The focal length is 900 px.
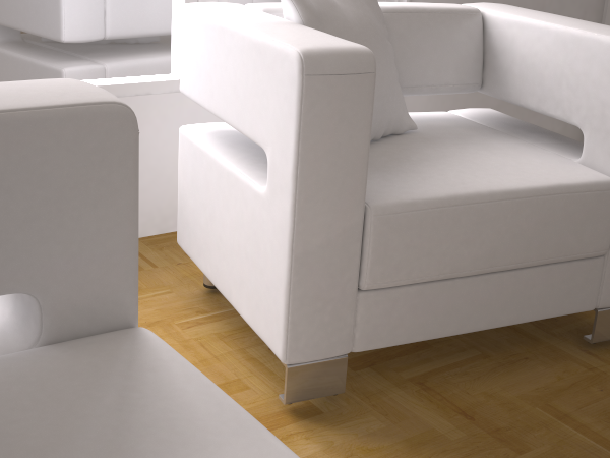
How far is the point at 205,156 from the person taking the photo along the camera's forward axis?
7.73 feet

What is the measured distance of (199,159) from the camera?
240 cm

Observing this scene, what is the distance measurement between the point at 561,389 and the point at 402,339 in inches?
17.6

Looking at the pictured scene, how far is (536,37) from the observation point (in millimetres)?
2505

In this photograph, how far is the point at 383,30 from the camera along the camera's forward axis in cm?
247

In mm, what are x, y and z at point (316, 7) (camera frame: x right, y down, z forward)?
(29, -548, 2214)

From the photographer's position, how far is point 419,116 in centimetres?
279

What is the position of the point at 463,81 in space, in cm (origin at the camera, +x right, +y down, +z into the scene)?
(47, -44, 270)

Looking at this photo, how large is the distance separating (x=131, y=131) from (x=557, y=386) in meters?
1.46

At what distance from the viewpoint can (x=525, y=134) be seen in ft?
8.75

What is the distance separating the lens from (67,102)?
1.19 meters

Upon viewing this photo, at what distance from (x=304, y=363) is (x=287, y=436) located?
164 mm

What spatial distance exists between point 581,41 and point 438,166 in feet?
1.70

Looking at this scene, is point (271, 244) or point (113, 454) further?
point (271, 244)

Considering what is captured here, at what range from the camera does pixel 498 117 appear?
286 cm

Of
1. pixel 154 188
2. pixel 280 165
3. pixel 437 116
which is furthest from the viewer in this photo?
pixel 154 188

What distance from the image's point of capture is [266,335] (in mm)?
2095

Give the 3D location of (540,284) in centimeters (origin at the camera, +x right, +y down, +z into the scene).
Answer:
(59, 14, 229)

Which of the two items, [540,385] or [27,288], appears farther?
[540,385]

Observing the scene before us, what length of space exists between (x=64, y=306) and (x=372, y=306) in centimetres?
95

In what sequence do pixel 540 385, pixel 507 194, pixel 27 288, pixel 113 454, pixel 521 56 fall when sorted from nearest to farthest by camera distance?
pixel 113 454, pixel 27 288, pixel 507 194, pixel 540 385, pixel 521 56

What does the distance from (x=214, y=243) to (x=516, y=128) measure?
1012mm
